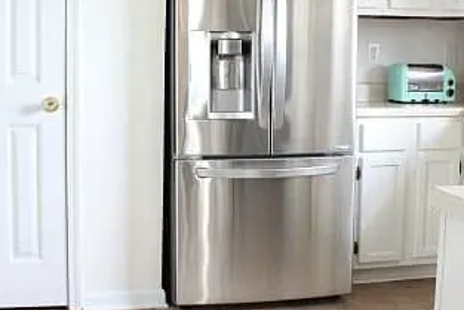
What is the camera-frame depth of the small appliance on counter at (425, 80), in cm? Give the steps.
Edge pixels: (386, 82), (456, 84)
Actual size across the view ≈ 38.6 cm
Size in pixels = √((456 − 386)² + (84 − 82)²) = 70 px
Focal length ≈ 690 px
Depth = focal length × actual size ÷ size in pixels = 690 × 38.6 ÷ 70 = 380.5 cm
